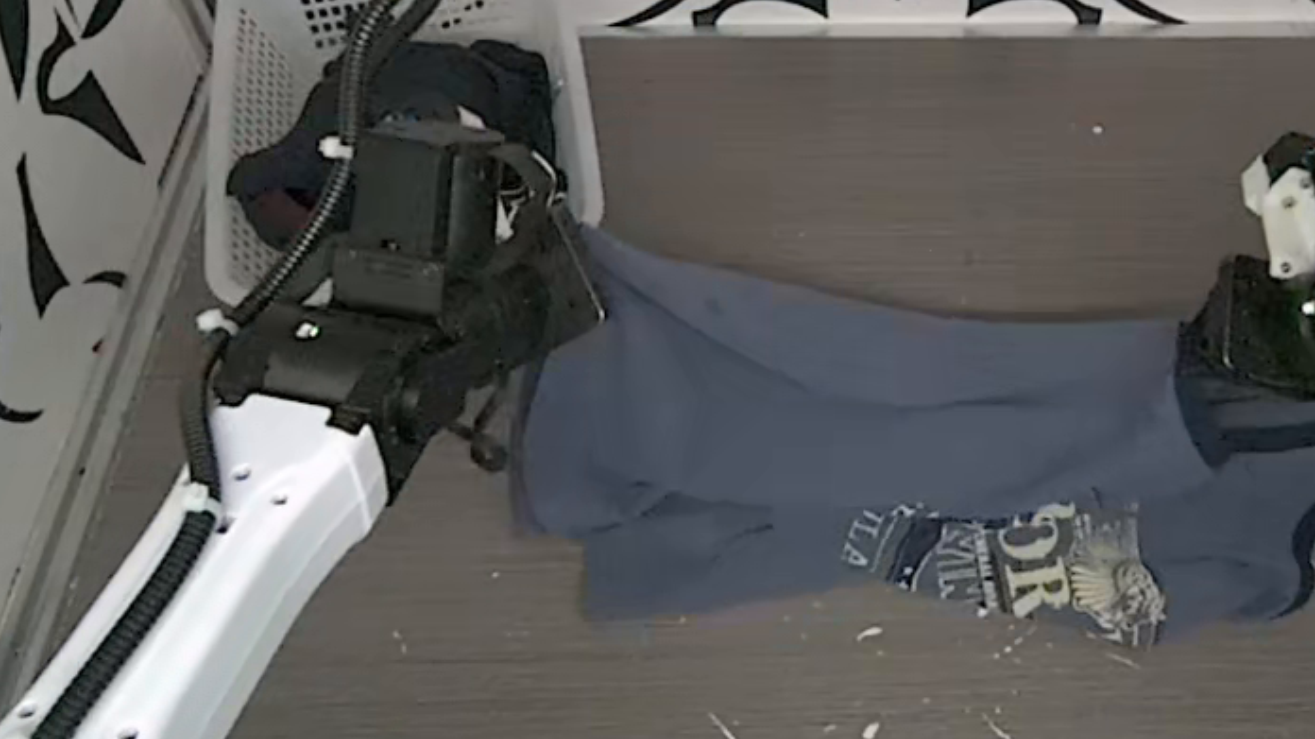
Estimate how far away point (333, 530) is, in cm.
53.2
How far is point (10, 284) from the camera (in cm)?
97.8
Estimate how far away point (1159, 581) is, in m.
0.898
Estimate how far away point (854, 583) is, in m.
0.912
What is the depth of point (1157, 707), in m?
0.868
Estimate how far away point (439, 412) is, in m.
0.600
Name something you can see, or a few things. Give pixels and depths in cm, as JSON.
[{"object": "white plastic laundry basket", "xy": [282, 14], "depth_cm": 117.0}, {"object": "dark navy tank top", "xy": [501, 91], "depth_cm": 106.5}]
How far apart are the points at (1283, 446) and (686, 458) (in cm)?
39.5
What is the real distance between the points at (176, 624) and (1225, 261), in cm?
54.5
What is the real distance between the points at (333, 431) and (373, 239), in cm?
10.3
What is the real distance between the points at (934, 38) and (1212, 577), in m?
0.543
